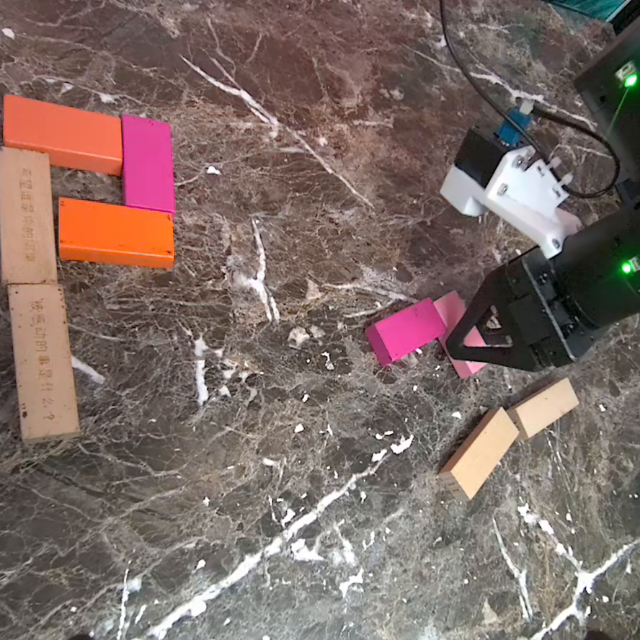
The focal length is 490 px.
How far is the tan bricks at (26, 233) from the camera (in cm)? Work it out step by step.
Actual size: about 7.3 cm
Opposite edges: (22, 150), (29, 283)
Size in the image = sqrt((29 - 22)^2 + (283 - 150)^2) = 133 px
Depth = focal length * actual size / size in the image = 490 * 7.3 / 133 = 26.9 cm
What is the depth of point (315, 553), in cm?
29.5
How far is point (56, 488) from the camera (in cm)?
24.4
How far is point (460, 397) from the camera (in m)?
0.38
